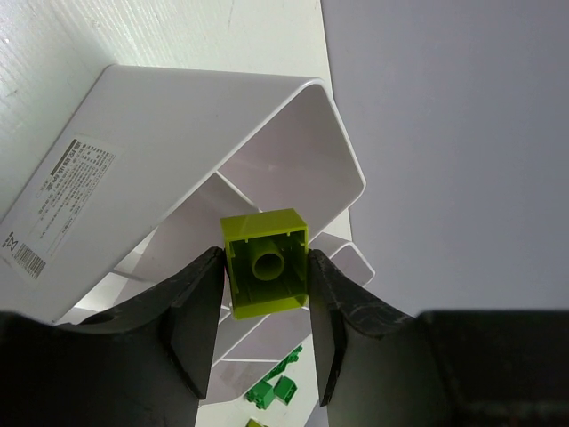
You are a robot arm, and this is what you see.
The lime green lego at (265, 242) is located 1.1 cm from the end effector's fingertips.
